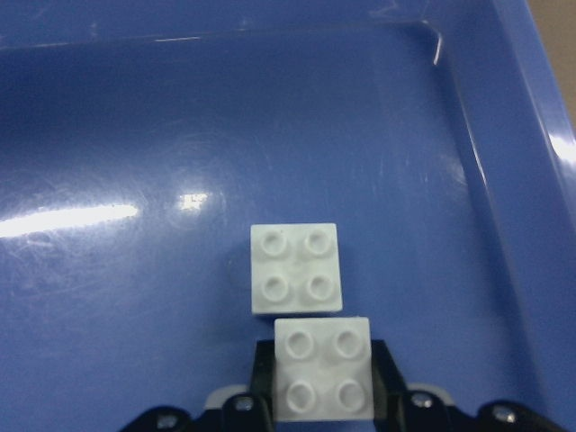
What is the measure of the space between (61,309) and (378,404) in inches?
4.80

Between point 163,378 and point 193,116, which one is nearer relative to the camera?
point 163,378

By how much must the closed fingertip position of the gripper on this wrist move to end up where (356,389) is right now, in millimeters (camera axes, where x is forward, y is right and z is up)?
(-29, 9, 5)

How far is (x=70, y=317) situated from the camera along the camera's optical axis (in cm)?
15.9

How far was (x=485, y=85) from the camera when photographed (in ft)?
0.610

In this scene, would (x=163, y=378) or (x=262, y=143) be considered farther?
(x=262, y=143)

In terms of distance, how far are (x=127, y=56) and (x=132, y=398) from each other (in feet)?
0.488

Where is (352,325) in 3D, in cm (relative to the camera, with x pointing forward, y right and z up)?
(13.7, 1.9, -3.7)

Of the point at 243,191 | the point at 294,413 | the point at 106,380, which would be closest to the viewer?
the point at 294,413

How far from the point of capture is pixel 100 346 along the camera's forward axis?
157mm

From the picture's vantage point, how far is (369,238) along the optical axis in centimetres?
17.6

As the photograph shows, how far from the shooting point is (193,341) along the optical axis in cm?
16.0

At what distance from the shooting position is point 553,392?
157 millimetres

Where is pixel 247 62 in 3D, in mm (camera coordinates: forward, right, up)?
(198, -22, 72)

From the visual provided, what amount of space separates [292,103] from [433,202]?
7.8 cm

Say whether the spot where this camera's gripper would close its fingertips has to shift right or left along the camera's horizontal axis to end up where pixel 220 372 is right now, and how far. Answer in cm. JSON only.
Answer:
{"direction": "left", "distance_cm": 3.8}

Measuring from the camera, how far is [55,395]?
0.496 ft

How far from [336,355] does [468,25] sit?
0.528ft

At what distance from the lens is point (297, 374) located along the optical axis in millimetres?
132

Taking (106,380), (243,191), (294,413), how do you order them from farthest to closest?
(243,191)
(106,380)
(294,413)

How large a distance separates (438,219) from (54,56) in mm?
190

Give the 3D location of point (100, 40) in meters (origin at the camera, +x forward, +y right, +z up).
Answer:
(0.195, -0.091, 0.081)

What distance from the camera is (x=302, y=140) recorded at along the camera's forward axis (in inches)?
7.38

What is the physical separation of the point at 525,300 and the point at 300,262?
9.5cm

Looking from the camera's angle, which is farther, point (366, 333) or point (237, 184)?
point (237, 184)

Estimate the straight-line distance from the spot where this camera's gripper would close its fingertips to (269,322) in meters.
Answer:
0.027

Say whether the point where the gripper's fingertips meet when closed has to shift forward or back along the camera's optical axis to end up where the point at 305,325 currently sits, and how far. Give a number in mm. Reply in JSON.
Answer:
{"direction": "back", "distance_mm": 23}
